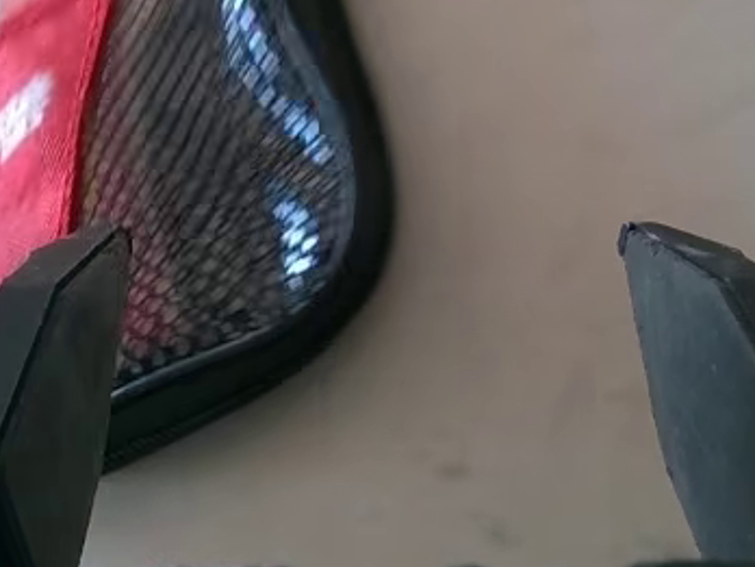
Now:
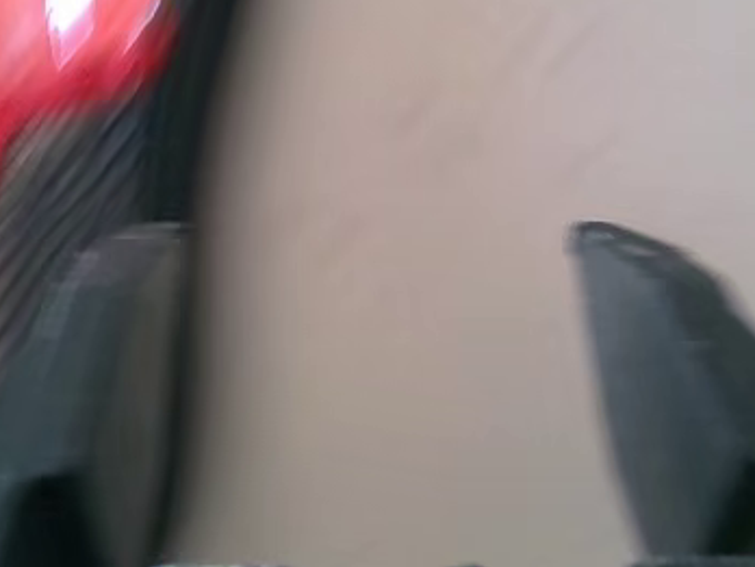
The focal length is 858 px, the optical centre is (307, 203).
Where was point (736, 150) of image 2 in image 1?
out of view
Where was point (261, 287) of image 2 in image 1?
out of view
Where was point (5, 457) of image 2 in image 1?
on the gripper
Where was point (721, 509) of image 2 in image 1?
on the gripper
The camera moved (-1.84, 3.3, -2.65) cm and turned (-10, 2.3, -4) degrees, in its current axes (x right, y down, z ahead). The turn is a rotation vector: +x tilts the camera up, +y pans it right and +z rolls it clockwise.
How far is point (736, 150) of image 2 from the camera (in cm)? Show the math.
Same point in image 1: out of view, so can't triangulate
Estimated depth ≈ 16.1 cm
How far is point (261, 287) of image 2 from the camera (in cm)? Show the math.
Same point in image 1: out of view, so can't triangulate
Estimated depth ≈ 19.7 cm
